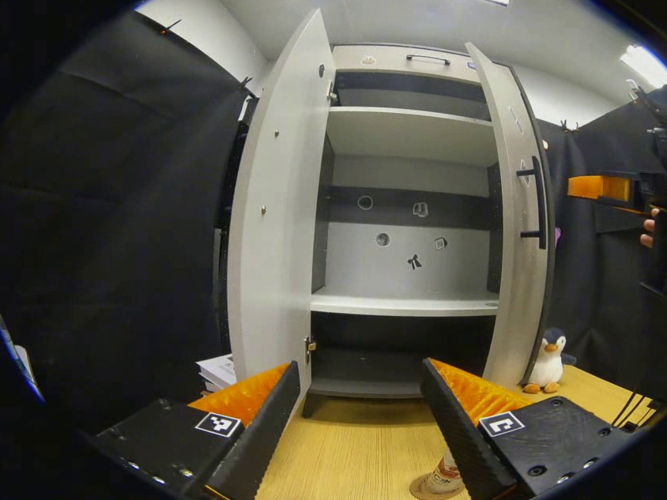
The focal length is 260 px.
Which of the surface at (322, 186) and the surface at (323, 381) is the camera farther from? The surface at (322, 186).
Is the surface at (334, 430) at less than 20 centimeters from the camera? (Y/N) N.
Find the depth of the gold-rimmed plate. Not in view.
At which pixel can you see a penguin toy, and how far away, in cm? (549, 362), 43.6 centimeters
